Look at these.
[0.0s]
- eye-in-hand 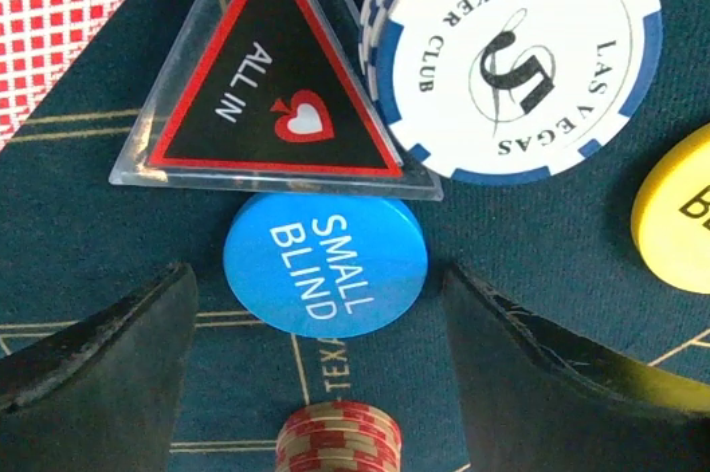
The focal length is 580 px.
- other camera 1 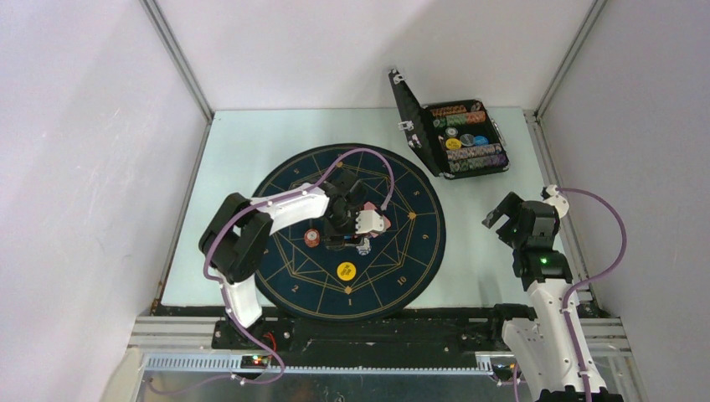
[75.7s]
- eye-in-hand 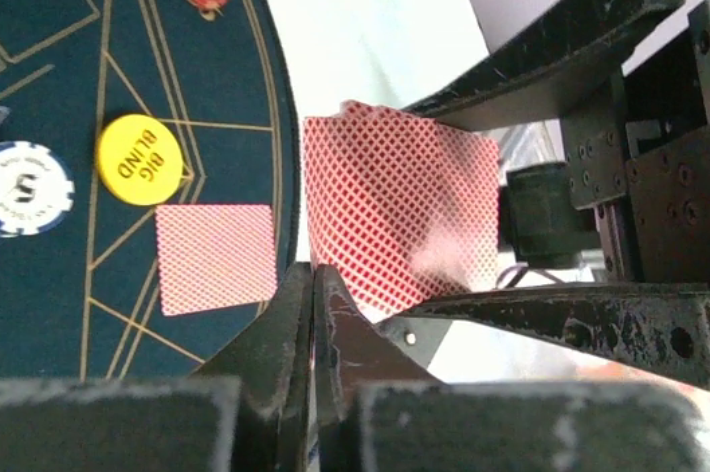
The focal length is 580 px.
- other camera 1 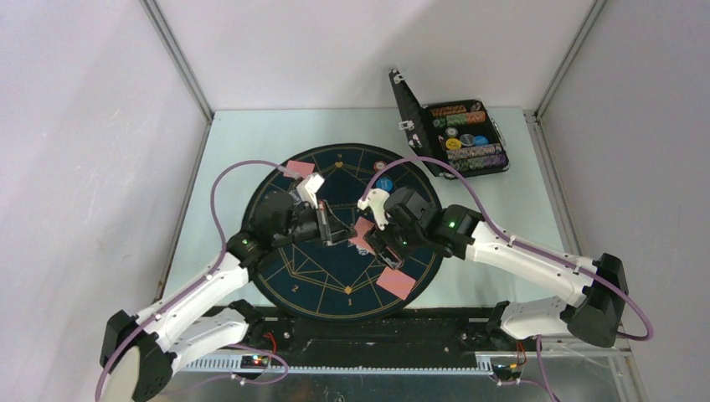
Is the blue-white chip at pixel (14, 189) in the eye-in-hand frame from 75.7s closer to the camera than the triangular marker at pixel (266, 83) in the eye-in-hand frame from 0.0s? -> No
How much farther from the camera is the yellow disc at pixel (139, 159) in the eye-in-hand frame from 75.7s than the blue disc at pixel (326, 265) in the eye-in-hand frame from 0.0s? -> 17.5cm
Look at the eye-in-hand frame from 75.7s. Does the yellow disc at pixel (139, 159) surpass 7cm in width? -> No
